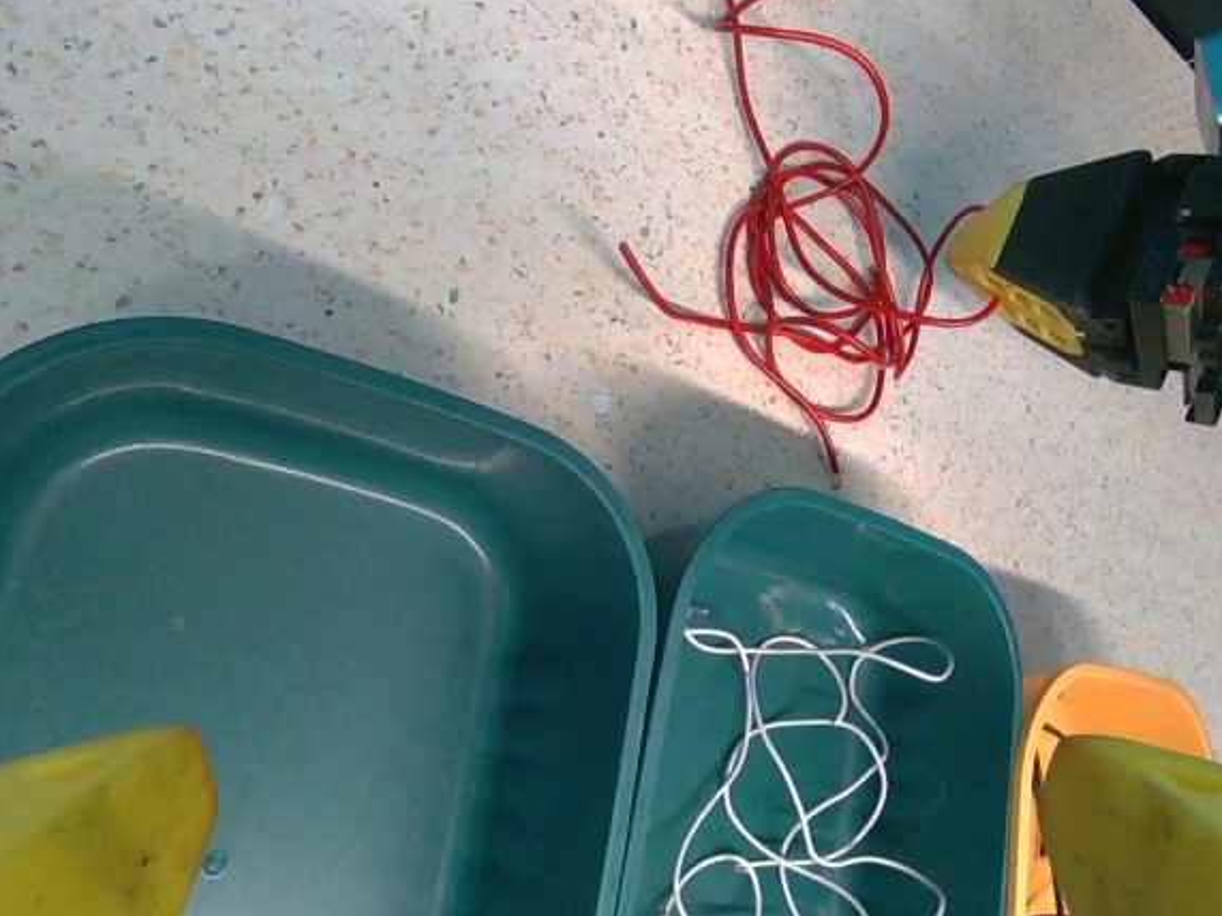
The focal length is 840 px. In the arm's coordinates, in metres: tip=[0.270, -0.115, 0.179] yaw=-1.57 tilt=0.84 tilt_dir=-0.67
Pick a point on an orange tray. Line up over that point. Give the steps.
Orange tray: at (1141, 703)
Where the gripper would land: (285, 668)
Error right in the image: about 0.362 m
Error up in the image: about -0.027 m
Image right, in the arm's axes = (cos(yaw), sin(yaw)) = (cos(-1.57), sin(-1.57)) = (0.001, -1.000)
Image up, in the arm's axes = (-sin(yaw), cos(yaw)) = (1.000, 0.001)
Move = error right * image right + error up * image up = 0.362 * (0.001, -1.000) + (-0.027) * (1.000, 0.001) = (-0.027, -0.362) m
Target = tip + move = (0.270, -0.115) + (-0.027, -0.362) = (0.243, -0.477) m
Length of the move = sqrt((-0.027)^2 + (-0.362)^2) = 0.363 m
Lined up to begin with (within 0.02 m)? 0.363 >= 0.02, so no
